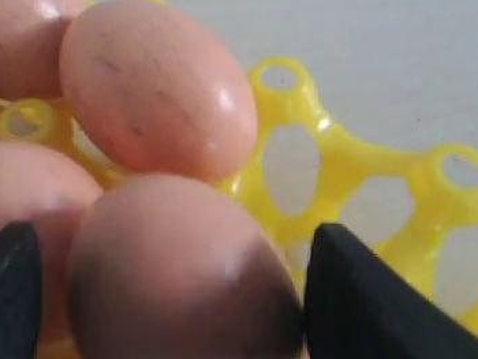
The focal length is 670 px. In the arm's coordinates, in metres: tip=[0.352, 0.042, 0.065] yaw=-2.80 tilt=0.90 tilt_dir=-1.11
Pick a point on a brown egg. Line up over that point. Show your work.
Brown egg: pixel (182, 316)
Going straight down, the gripper lands at: (175, 267)
Offset right in the image ≈ 0.002 m
Offset up in the image ≈ -0.010 m
Image right, in the arm's axes = (cos(yaw), sin(yaw)) = (cos(-2.80), sin(-2.80)) = (-0.942, -0.335)
Image up, in the arm's axes = (-sin(yaw), cos(yaw)) = (0.335, -0.942)
Move = offset right × image right + offset up × image up = 0.002 × (-0.942, -0.335) + (-0.010) × (0.335, -0.942) = (-0.005, 0.009) m
Goal = tip + move = (0.352, 0.042) + (-0.005, 0.009) = (0.347, 0.051) m
Length of the move = √((-0.005)² + 0.009²) = 0.010 m
Lined up already (within 0.02 m)? 0.010 < 0.02, so yes
